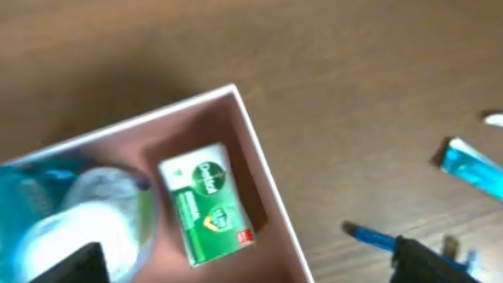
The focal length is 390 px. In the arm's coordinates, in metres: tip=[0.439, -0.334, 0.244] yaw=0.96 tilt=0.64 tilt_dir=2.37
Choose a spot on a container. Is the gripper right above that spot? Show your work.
Container: at (266, 183)
Spot straight below the gripper: (218, 213)
Error right in the image ≈ 0.031 m
Error up in the image ≈ 0.023 m
Image right, in the arm's axes = (cos(yaw), sin(yaw)) = (cos(0.96), sin(0.96)) = (0.574, 0.819)
Image up, in the arm's axes = (-sin(yaw), cos(yaw)) = (-0.819, 0.574)
Move = error right × image right + error up × image up = 0.031 × (0.574, 0.819) + 0.023 × (-0.819, 0.574) = (-0.001, 0.039) m
New position = tip + move = (0.439, -0.334) + (-0.001, 0.039) = (0.438, -0.295) m
Distance to move = √((-0.001)² + 0.039²) = 0.039 m
Lined up (within 0.02 m)? 0.039 ≥ 0.02, so no
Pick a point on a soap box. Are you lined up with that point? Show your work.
Soap box: at (209, 206)
Spot straight below the gripper: (218, 213)
Error right in the image ≈ -0.007 m
Error up in the image ≈ 0.006 m
Image right, in the arm's axes = (cos(yaw), sin(yaw)) = (cos(0.96), sin(0.96)) = (0.574, 0.819)
Image up, in the arm's axes = (-sin(yaw), cos(yaw)) = (-0.819, 0.574)
Move = error right × image right + error up × image up = -0.007 × (0.574, 0.819) + 0.006 × (-0.819, 0.574) = (-0.009, -0.002) m
New position = tip + move = (0.439, -0.334) + (-0.009, -0.002) = (0.430, -0.336) m
Distance to move = √((-0.009)² + (-0.002)²) = 0.009 m
Lined up (within 0.02 m)? 0.009 < 0.02, so yes
